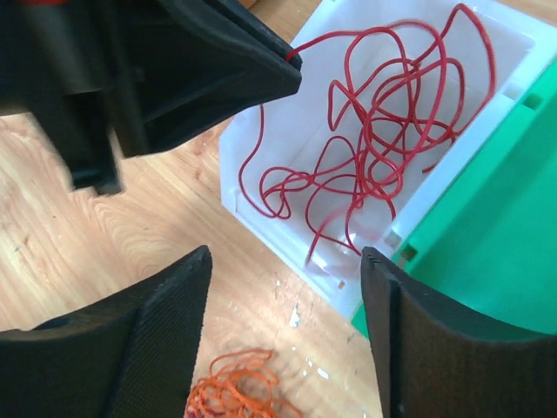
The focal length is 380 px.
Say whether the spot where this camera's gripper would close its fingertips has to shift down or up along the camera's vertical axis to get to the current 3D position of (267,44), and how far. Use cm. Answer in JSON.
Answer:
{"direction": "up", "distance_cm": 8.7}

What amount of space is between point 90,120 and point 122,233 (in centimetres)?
24.3

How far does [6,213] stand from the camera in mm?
412

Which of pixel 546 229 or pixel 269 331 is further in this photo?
pixel 269 331

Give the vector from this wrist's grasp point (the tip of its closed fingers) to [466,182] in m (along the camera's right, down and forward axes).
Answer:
(0.084, -0.031, 0.019)

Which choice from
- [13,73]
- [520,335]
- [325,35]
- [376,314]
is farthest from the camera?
[325,35]

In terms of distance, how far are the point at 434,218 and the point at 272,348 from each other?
163 millimetres

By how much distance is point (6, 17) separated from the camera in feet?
0.27

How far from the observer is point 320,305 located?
0.876ft

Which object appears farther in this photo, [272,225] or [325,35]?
[272,225]

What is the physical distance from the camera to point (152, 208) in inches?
13.30

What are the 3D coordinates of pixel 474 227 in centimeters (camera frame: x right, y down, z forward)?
(12.6, 1.2, 23.2)

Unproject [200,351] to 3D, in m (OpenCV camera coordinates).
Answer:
(-0.061, 0.112, 0.298)

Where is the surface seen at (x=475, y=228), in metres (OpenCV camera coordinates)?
(0.126, 0.013, 0.231)

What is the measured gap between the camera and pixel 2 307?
1.290 ft

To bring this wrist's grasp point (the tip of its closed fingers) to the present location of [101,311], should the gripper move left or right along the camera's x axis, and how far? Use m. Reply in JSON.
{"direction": "left", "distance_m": 0.043}

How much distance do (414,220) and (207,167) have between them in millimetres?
197

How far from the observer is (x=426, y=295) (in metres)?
0.09

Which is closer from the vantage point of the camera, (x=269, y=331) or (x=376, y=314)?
(x=376, y=314)

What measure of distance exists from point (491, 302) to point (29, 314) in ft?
1.33

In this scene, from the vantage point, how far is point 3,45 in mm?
86

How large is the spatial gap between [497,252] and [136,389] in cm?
22.1

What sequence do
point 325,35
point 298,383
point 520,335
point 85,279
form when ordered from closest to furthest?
point 520,335 → point 325,35 → point 298,383 → point 85,279

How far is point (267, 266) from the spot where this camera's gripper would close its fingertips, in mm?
141

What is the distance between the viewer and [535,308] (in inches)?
8.40

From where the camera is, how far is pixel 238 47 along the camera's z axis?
0.13 m

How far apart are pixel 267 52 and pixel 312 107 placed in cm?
10.3
